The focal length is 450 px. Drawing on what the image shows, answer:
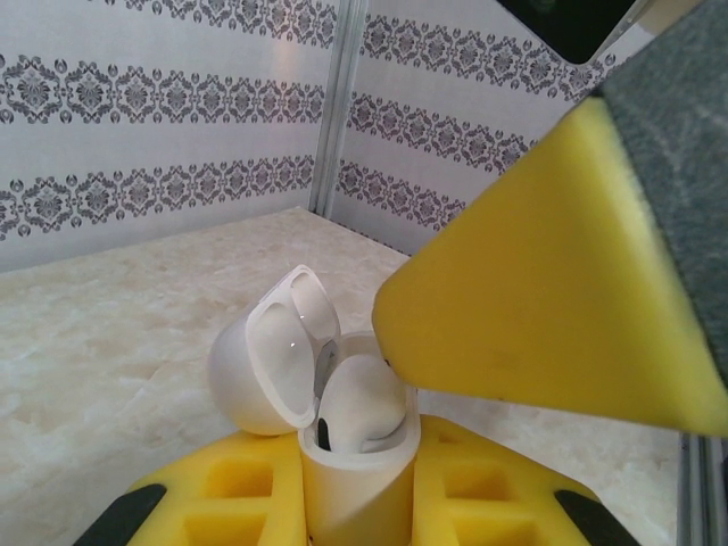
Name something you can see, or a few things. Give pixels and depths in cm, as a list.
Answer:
- white charging case (352, 484): 6.9 cm

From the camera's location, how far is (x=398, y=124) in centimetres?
83.2

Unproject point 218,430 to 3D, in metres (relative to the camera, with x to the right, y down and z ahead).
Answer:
(-0.117, 0.131, 0.381)

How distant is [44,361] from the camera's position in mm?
411

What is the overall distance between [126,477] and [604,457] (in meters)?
0.432

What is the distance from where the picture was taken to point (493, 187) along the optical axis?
0.050 meters

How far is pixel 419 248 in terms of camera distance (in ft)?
2.870

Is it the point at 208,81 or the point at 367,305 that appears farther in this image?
the point at 208,81

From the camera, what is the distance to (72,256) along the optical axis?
592 mm

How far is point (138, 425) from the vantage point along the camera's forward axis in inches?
14.49

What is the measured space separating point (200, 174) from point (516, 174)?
28.81 inches

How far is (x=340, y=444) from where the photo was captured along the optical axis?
74 millimetres

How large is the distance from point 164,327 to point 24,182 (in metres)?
0.242

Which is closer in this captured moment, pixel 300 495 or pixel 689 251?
pixel 689 251

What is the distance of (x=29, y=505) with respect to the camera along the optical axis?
29.5 centimetres

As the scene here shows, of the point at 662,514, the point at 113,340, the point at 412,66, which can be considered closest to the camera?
the point at 662,514

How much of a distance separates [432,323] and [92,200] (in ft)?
2.125

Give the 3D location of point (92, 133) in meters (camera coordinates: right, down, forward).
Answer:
(-0.331, -0.180, 0.557)
